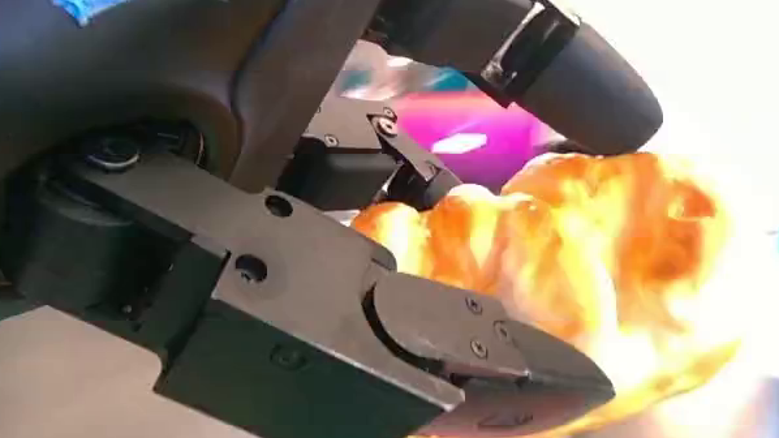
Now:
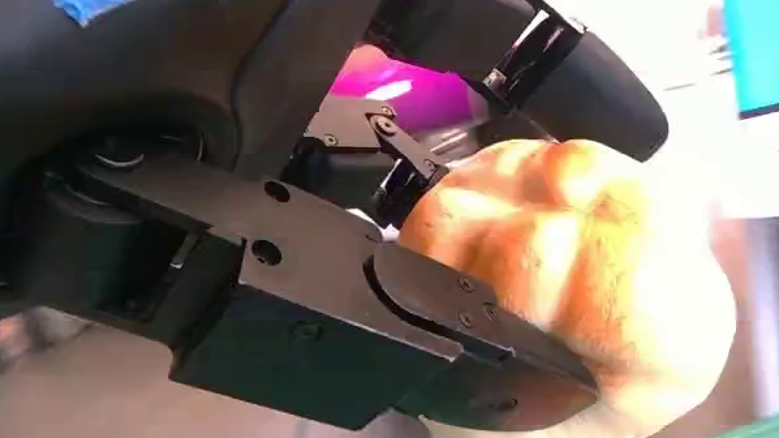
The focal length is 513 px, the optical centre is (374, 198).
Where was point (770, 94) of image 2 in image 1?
out of view
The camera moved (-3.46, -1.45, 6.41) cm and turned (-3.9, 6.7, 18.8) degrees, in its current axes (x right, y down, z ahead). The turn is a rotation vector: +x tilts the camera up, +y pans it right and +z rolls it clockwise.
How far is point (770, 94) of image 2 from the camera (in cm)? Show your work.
Match in image 1: out of view, so can't triangulate
Depth by eye ≈ 89.3 cm
